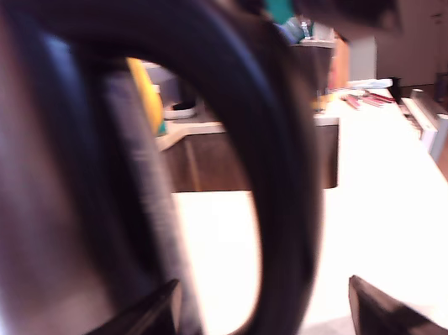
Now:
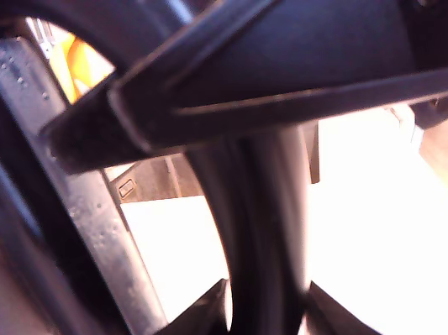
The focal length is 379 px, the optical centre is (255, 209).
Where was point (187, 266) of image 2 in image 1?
[205, 261]
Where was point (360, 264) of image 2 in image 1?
[370, 271]
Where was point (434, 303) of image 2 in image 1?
[438, 314]
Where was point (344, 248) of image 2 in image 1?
[355, 255]
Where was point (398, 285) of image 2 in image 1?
[405, 295]
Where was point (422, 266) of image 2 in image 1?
[429, 278]
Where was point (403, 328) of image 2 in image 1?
out of view
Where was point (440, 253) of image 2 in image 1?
out of view
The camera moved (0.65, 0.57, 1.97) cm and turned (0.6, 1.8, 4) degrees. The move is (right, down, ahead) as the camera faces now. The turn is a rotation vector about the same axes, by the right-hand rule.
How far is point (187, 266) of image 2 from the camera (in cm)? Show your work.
Same point in image 1: (205, 261)
Lens distortion: small
Corrected for the turn = (205, 261) rotated by (-0.6, -1.8, -4) degrees = (197, 269)
Disparity in x = 197 − 187 = 10 px
Pixels from centre = 197 − 255 = -58 px
Depth = (focal length × move right − pixels from centre × move ahead) / disparity = (379 × 0.65 − (-58) × 1.97) / 10 = (246.35 − (-114.26)) / 10 = 360.61 / 10 = 36.1 cm
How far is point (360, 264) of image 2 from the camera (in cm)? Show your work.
Same point in image 1: (370, 271)
Lens distortion: small
Corrected for the turn = (370, 271) rotated by (-0.6, -1.8, -4) degrees = (361, 267)
Disparity in y = 267 − 264 = 3 px, too small to triangulate
Estimated depth ≈ 31.4 cm
